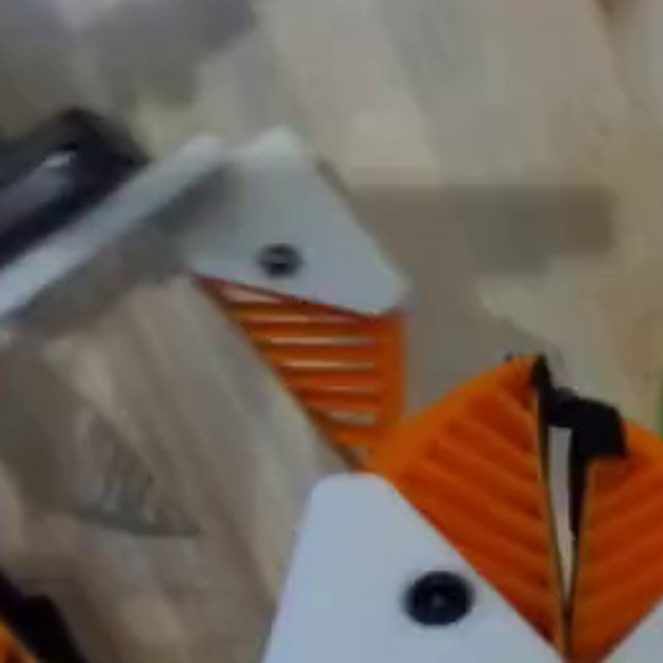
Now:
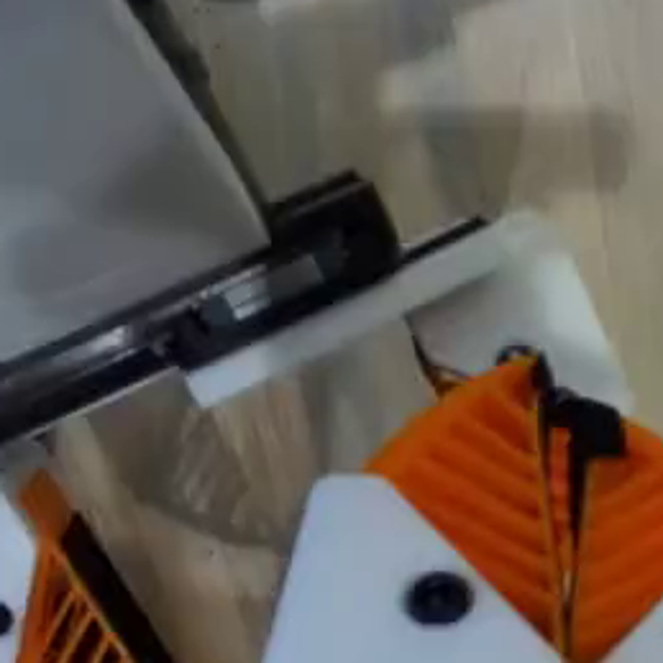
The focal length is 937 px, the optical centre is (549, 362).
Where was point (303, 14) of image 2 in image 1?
[105, 15]
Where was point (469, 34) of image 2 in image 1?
[270, 10]
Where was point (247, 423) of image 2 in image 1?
[128, 421]
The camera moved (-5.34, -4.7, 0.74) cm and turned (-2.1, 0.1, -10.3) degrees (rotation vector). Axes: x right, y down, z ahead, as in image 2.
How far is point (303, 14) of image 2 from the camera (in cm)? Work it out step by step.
In image 1: (105, 15)
Lens distortion: small
Without the rotation = (105, 15) rotated by (2.1, -0.1, 10.3) degrees = (169, -100)
Shift in x = 169 - 303 = -134 px
Pixels from centre = 169 - 549 = -380 px
Depth = (focal length × move right - pixels from centre × move ahead) / shift = (937 × (-5.34) - (-380) × 0.74) / (-134) = (-5003.58 - (-281.2)) / (-134) = -4722.38 / (-134) = 35.2 cm
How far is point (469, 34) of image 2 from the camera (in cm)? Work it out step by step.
In image 1: (270, 10)
Lens distortion: small
Without the rotation = (270, 10) rotated by (2.1, -0.1, 10.3) degrees = (336, -75)
Shift in x = 336 - 469 = -133 px
Pixels from centre = 336 - 549 = -213 px
Depth = (focal length × move right - pixels from centre × move ahead) / shift = (937 × (-5.34) - (-213) × 0.74) / (-133) = (-5003.58 - (-157.62)) / (-133) = -4845.96 / (-133) = 36.4 cm
